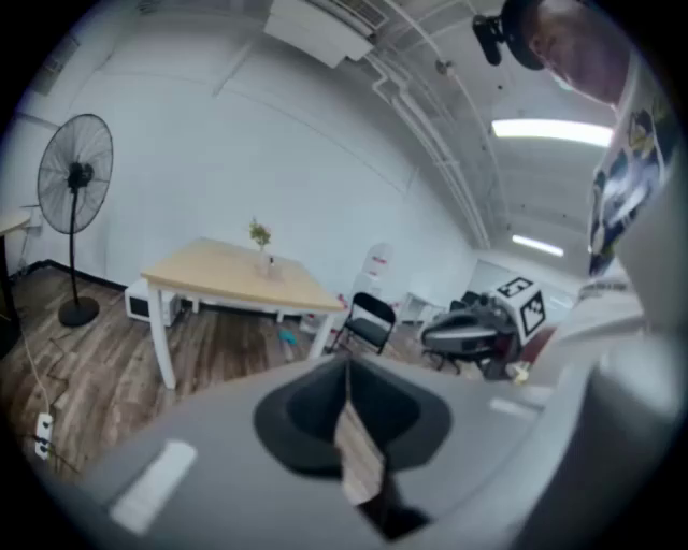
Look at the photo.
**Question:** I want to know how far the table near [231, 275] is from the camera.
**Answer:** Somewhere near 739mm.

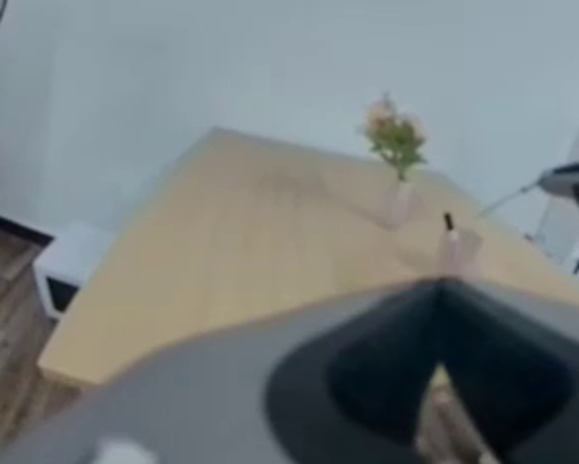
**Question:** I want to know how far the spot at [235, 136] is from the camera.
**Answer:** Somewhere near 1129mm.

